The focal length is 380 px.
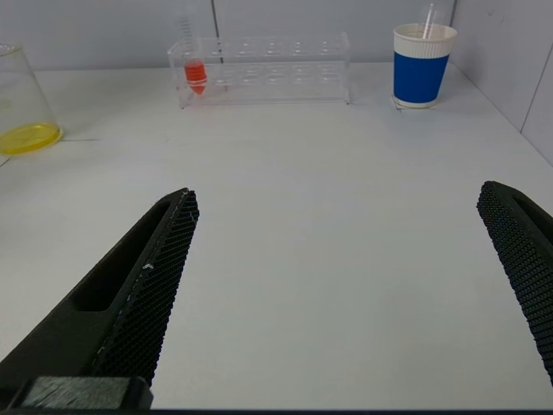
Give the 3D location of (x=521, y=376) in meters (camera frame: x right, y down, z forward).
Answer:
(0.143, 0.098, 0.204)

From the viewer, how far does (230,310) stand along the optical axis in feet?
0.855

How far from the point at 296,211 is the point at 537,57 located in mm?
320

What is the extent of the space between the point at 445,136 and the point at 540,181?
11.5 centimetres

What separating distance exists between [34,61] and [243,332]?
697 millimetres

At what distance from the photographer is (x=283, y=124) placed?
1.571 ft

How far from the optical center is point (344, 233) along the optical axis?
31.2cm

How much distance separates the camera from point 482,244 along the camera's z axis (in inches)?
11.35

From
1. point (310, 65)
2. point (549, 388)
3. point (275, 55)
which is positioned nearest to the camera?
point (549, 388)

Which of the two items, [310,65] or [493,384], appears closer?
[493,384]

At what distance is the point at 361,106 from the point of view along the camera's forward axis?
506 mm

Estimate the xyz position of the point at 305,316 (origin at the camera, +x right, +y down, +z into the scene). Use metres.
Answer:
(0.020, 0.073, 0.251)

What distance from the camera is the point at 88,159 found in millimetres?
440

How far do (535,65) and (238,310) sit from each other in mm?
409

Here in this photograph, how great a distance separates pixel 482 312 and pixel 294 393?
0.137 meters

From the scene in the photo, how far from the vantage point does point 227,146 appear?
0.442 meters

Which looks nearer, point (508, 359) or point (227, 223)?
point (508, 359)

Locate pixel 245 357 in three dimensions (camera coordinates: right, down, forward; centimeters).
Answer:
(-1.9, 9.2, 23.2)

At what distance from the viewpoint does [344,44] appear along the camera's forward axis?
0.578 m

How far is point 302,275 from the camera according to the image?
11.00 inches

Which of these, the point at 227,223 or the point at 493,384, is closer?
the point at 493,384

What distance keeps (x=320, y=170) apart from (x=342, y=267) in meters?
0.136

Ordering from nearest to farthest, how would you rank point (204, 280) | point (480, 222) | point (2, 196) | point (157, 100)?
point (204, 280)
point (480, 222)
point (2, 196)
point (157, 100)
